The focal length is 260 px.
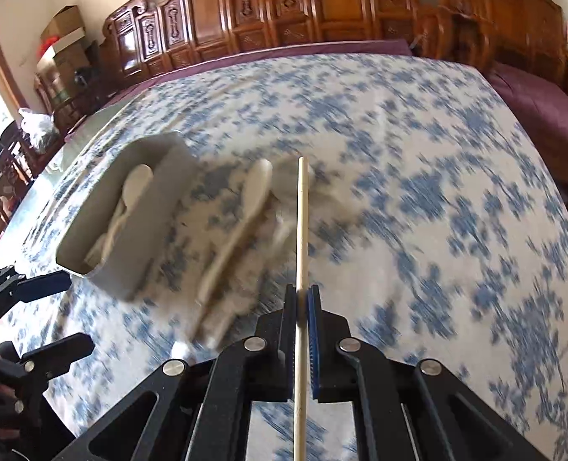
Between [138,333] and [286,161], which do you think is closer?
[138,333]

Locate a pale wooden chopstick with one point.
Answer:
[301,215]

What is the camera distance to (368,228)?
0.714 ft

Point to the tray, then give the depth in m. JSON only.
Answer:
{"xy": [147, 236], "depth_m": 0.243}

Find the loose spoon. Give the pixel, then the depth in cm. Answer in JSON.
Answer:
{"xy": [254, 192], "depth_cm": 25.8}

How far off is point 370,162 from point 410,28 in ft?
3.502

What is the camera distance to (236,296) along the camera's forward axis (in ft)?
0.671

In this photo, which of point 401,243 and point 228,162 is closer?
point 401,243

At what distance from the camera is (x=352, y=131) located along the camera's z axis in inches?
11.96

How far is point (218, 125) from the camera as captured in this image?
0.386 metres

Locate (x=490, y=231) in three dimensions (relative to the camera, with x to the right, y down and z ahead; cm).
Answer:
(19.0, 0.1, 18.4)

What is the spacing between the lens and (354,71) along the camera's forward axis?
42.7 cm

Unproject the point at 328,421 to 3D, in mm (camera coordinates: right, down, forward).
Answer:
(27, 127, 136)

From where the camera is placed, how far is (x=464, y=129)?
27.1 cm

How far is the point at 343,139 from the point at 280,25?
3.633 feet

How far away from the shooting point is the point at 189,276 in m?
0.229

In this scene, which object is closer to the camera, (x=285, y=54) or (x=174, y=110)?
(x=174, y=110)

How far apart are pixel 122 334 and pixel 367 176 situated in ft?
0.971

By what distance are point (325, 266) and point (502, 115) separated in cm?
39.5

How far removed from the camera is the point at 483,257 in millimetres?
173
